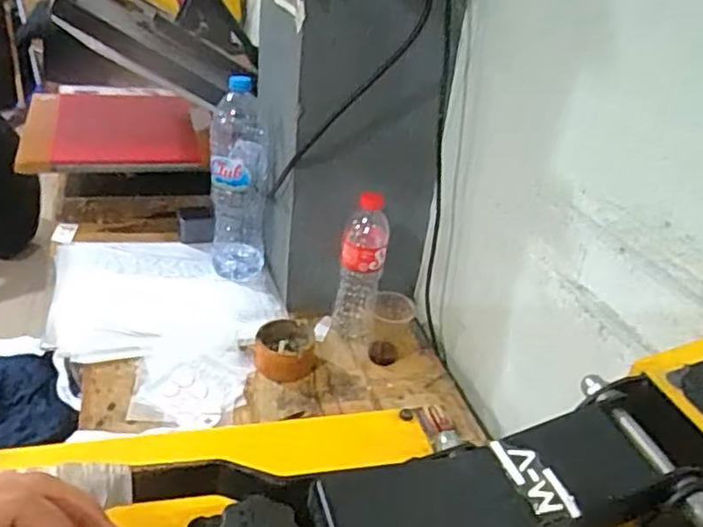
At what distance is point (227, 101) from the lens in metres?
1.002

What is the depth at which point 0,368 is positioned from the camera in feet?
4.248

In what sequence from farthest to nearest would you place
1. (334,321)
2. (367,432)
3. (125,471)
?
(334,321)
(367,432)
(125,471)

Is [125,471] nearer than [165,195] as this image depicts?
Yes

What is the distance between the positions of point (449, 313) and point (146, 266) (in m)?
0.519

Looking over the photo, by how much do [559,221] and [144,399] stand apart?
55.3 centimetres

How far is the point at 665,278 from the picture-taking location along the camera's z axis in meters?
0.594

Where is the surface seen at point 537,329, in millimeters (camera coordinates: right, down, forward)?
(228, 81, 784)

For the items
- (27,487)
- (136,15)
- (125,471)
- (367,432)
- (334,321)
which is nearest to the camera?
(27,487)

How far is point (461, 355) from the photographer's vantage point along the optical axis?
0.934 metres

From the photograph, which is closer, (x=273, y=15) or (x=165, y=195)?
(x=273, y=15)

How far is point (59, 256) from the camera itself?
1082 millimetres

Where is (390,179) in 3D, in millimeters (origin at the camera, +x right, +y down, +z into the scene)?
(59, -129, 979)

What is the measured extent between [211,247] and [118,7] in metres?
0.504

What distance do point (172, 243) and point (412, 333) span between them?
1.568 feet

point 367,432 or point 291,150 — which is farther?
point 291,150

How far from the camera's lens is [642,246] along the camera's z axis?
61.2cm

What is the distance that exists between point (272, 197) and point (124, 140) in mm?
689

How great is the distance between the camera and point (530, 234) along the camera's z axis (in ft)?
2.612

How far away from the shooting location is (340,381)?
899mm

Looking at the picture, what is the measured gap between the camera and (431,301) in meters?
1.033

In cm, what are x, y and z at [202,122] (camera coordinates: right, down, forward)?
(-33.8, -31.9, 146.7)

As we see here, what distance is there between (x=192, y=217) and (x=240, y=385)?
16.28 inches
